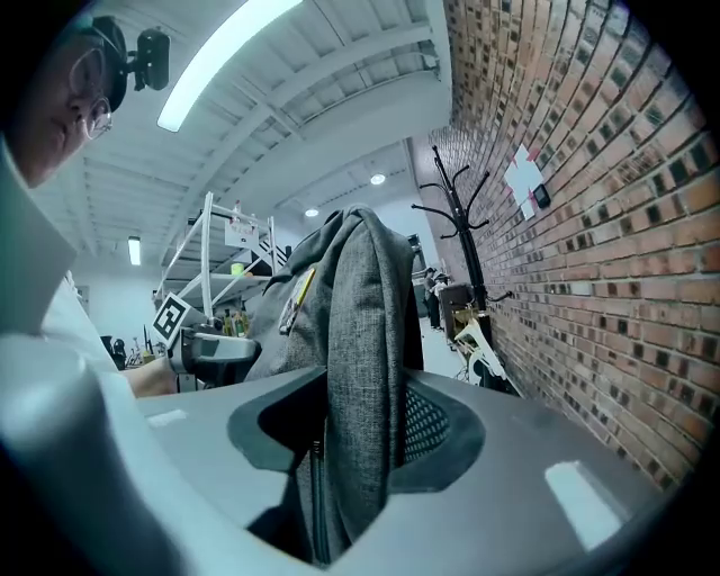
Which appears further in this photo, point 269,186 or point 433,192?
point 433,192

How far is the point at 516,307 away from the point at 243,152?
2.953m

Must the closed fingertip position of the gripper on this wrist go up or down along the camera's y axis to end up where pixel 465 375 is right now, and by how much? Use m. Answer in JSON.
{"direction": "down", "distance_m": 0.999}

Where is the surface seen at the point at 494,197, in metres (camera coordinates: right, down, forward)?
(0.962, -0.641, 0.957)

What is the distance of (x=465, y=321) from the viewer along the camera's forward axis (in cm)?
173.3

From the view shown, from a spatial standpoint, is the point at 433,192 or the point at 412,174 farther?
the point at 412,174

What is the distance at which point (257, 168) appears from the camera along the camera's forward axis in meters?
1.579

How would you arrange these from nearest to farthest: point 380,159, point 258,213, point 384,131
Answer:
point 384,131
point 258,213
point 380,159

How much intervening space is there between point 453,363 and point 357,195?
6906mm

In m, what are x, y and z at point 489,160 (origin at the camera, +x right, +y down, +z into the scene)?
(0.854, -0.836, 0.808)

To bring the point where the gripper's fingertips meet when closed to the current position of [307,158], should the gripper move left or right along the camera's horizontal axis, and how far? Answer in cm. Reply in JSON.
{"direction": "left", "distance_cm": 53.1}

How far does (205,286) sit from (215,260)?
1240 millimetres

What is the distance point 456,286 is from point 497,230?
4.909 feet

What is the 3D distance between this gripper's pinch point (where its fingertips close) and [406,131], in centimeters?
190.8

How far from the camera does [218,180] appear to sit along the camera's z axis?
5.139ft

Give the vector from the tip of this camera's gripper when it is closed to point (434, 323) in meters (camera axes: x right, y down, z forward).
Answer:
(1.806, 0.851, 3.792)

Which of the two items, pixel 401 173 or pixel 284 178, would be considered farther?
pixel 401 173

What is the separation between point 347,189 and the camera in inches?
258.55

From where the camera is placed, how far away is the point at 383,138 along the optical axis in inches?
50.72

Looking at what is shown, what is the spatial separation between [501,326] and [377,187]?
6.818 meters

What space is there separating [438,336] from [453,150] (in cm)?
331.1

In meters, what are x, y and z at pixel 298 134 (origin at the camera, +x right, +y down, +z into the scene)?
(-0.599, -1.467, 1.262)

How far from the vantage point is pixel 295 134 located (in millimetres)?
1195

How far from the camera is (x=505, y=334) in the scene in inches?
50.12

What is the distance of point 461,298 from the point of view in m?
2.418

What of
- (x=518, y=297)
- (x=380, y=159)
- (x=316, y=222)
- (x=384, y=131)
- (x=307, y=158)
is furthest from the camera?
(x=316, y=222)

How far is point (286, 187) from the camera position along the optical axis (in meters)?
1.714
